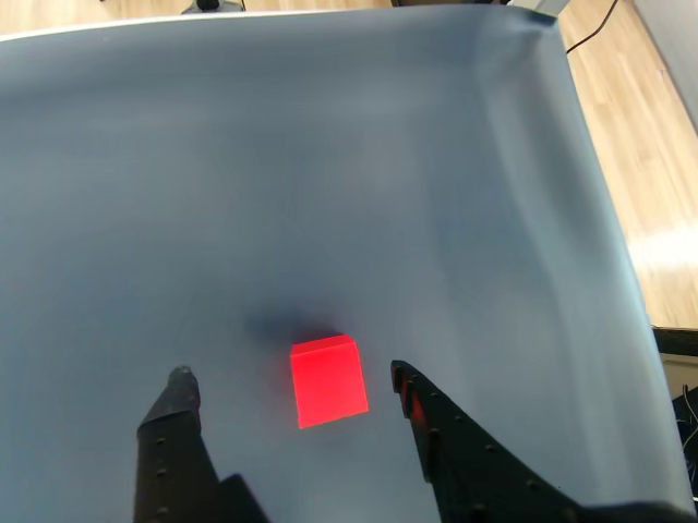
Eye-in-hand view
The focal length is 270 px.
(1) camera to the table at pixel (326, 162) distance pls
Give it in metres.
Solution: around 0.179 metres
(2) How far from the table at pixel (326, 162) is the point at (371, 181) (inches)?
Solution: around 1.3 inches
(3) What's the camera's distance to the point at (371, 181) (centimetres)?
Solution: around 18.2 centimetres
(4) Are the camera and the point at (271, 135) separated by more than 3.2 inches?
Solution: yes
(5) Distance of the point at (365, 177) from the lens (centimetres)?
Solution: around 18.2 centimetres
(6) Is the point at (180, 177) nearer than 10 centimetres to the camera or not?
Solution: no
